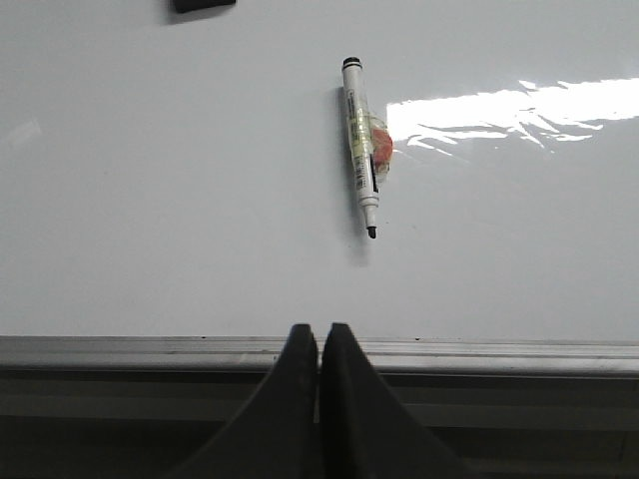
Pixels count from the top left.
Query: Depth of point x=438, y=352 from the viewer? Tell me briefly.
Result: Approximately 12.0 inches.
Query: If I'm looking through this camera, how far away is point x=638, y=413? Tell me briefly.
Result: About 12.3 inches.
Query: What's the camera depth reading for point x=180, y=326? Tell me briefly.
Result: Looks like 12.7 inches.
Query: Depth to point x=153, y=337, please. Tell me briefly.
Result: Maybe 12.6 inches.
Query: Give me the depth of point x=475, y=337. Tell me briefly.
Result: 12.2 inches from the camera.
